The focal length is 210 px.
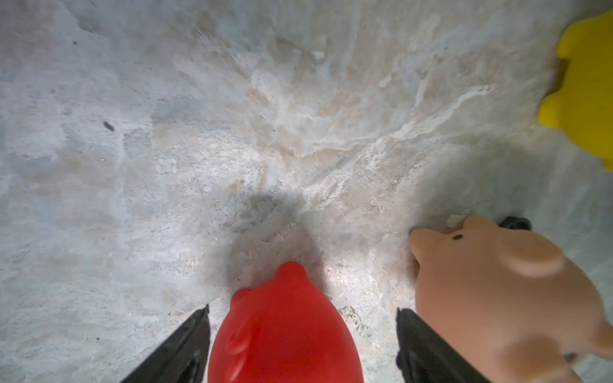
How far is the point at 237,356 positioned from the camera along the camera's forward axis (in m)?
0.124

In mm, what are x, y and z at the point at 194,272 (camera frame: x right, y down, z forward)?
(-92, 62, 185)

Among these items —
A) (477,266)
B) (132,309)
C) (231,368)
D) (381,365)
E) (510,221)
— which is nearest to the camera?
(231,368)

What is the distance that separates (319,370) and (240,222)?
109mm

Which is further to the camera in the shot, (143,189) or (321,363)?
(143,189)

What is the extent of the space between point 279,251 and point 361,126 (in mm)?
120

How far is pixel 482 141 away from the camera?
0.189m

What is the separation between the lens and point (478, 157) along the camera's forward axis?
19.3 centimetres

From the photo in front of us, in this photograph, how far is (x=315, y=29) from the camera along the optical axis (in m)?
0.145

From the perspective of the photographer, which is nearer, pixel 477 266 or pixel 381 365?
pixel 477 266

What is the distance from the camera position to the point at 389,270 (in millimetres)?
215

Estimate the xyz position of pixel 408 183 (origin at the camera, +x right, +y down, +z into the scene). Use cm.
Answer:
(9.5, -0.9, 19.0)

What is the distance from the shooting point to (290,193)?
0.579 feet

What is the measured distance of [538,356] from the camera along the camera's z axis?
11.9 centimetres

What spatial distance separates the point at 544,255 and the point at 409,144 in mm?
107

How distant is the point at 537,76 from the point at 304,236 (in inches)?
9.15

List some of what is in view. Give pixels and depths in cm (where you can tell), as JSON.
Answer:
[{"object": "red pig", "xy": [284, 331], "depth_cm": 13.0}, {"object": "yellow pig", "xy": [583, 83]}]

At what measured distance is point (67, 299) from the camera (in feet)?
0.578
